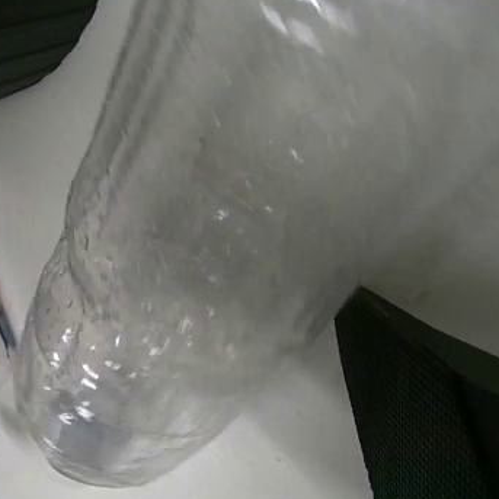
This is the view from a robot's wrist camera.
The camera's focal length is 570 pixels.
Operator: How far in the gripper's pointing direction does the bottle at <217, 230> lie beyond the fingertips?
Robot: 1.8 cm
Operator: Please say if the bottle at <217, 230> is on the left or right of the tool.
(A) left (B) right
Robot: B
